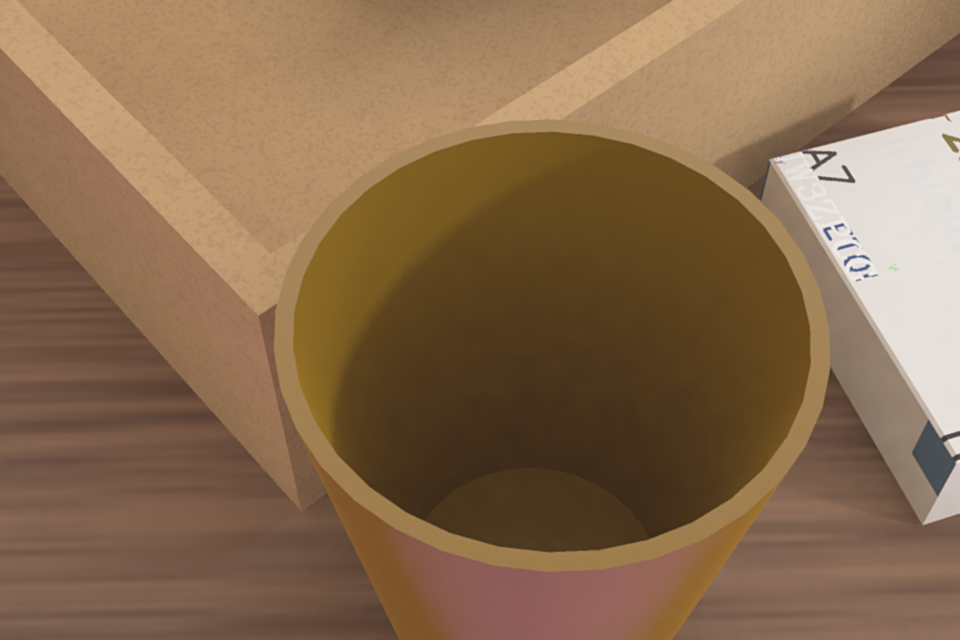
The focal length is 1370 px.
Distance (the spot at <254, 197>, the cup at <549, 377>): 113 mm
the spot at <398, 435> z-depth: 280 mm
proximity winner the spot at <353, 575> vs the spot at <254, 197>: The spot at <353, 575>
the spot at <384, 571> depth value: 226 mm
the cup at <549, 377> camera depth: 291 mm
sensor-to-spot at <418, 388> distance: 279 mm
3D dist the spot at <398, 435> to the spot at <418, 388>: 11 mm
